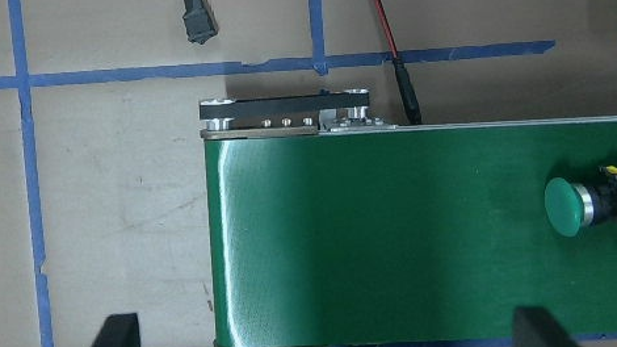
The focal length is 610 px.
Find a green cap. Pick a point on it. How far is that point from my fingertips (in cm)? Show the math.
Where the fingertips would meet: pixel (321, 323), depth ≈ 16.0 cm
Green cap: pixel (563, 204), depth ≈ 40.1 cm
Ahead = object depth - fingertip depth = 40.1 - 16.0 = 24.1 cm
Right of the fingertips ≈ 17.8 cm
Down from the fingertips ≈ 0.8 cm
Straight-line distance = √(ahead² + right² + down²) = √(24.1² + 17.8² + 0.8²) = 30.0 cm
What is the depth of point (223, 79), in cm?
48.5
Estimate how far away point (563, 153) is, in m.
0.413
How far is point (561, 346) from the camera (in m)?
0.123
